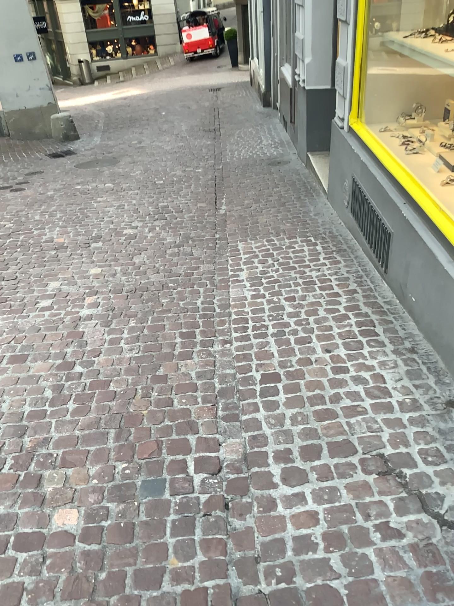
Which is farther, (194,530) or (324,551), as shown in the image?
(194,530)

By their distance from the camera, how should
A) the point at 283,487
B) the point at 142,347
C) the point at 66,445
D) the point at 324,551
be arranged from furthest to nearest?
the point at 142,347, the point at 66,445, the point at 283,487, the point at 324,551

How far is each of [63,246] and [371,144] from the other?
274cm

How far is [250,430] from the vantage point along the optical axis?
2.20 m

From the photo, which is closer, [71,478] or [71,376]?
[71,478]

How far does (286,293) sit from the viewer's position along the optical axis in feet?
11.0

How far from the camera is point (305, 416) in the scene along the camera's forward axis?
224 cm

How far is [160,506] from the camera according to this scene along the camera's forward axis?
1851mm

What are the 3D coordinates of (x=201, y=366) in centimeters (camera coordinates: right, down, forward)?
(-13, 37, 268)

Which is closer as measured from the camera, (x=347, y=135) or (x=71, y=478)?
(x=71, y=478)

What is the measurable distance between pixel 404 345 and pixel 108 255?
2.61m

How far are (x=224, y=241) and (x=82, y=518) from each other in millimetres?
2879

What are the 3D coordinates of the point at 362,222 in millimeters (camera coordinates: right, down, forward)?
(1024, -556, 3789)

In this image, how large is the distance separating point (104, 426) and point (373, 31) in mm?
3510

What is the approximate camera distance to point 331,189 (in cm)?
471

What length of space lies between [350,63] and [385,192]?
4.74 feet

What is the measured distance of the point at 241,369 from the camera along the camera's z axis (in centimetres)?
262

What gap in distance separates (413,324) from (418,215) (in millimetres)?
601

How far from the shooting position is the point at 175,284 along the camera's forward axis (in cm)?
366

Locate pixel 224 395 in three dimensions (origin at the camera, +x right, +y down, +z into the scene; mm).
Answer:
(-6, 480, 2445)

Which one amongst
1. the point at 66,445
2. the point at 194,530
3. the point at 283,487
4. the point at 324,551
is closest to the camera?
the point at 324,551

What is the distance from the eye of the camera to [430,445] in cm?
198

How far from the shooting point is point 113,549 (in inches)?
66.9
